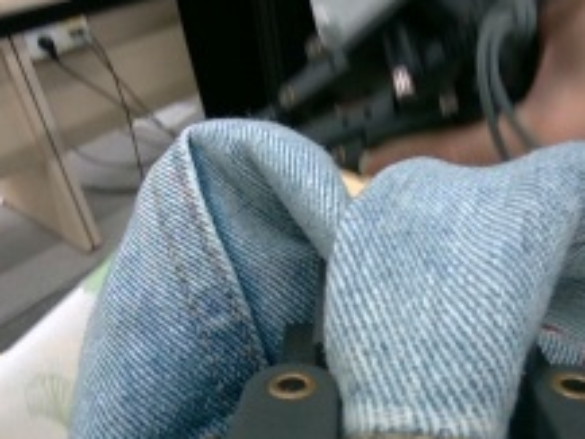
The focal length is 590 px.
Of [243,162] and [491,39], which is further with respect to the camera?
[491,39]

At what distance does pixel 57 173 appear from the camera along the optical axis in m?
1.75

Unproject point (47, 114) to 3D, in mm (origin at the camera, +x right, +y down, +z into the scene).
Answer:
(-654, -280, 1661)

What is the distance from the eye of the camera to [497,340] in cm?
7.1

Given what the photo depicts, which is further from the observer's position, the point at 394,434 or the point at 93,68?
the point at 93,68

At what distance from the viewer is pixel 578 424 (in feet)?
0.20

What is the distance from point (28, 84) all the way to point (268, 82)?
2.019 feet

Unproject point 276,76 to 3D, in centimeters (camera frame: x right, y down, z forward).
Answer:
(-3.7, -36.2, 152.8)

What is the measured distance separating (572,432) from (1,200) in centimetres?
243.5

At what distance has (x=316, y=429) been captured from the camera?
65 millimetres

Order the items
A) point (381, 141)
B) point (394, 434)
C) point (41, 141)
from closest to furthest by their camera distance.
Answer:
point (394, 434)
point (381, 141)
point (41, 141)

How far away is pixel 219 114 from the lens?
65.35 inches

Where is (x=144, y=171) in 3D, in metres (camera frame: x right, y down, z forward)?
(-0.549, -0.179, 2.277)

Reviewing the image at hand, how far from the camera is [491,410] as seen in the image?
6.7 cm

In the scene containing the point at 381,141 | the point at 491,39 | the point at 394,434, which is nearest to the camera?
the point at 394,434

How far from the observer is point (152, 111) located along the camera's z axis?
1.85 meters

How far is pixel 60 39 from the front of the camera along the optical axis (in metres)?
1.60

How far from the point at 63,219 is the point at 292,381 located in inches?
77.33

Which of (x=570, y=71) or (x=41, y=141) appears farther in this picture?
(x=41, y=141)

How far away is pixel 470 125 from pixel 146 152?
2220 mm

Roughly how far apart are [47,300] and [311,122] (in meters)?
1.66

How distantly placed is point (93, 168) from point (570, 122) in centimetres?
232.4

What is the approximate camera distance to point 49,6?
114.5 centimetres
